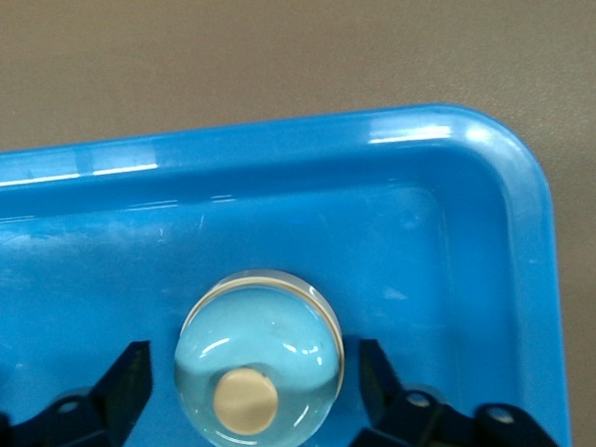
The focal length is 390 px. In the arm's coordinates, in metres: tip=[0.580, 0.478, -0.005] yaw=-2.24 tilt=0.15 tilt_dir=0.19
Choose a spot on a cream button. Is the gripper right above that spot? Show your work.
Cream button: pixel (245, 397)
Going straight down, the gripper lands at: (254, 349)
Gap right in the image: about 0.005 m (measured parallel to the ground, though from here the point appears left of the landing spot)
Gap up in the image: about 0.004 m
Image right, in the arm's axes = (cos(yaw), sin(yaw)) = (cos(-2.24), sin(-2.24)) = (-0.620, -0.784)
Image up, in the arm's axes = (-sin(yaw), cos(yaw)) = (0.784, -0.620)
Move = gap right * image right + gap up * image up = 0.005 * (-0.620, -0.784) + 0.004 * (0.784, -0.620) = (0.000, -0.006) m
Target = tip + move = (0.580, 0.478) + (0.000, -0.006) = (0.580, 0.472) m
Distance to move = sqrt(0.000^2 + (-0.006)^2) = 0.006 m
Lined up (within 0.02 m)? 0.006 < 0.02, so yes
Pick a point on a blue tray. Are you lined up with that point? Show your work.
Blue tray: pixel (411, 213)
Going straight down, the gripper lands at: (254, 349)
Gap right in the image: about 0.064 m
Gap up in the image: about 0.058 m
Image right, in the arm's axes = (cos(yaw), sin(yaw)) = (cos(-2.24), sin(-2.24)) = (-0.620, -0.784)
Image up, in the arm's axes = (-sin(yaw), cos(yaw)) = (0.784, -0.620)
Move = gap right * image right + gap up * image up = 0.064 * (-0.620, -0.784) + 0.058 * (0.784, -0.620) = (0.006, -0.086) m
Target = tip + move = (0.580, 0.478) + (0.006, -0.086) = (0.586, 0.392) m
Distance to move = sqrt(0.006^2 + (-0.086)^2) = 0.086 m
Lined up (within 0.02 m)? 0.086 >= 0.02, so no
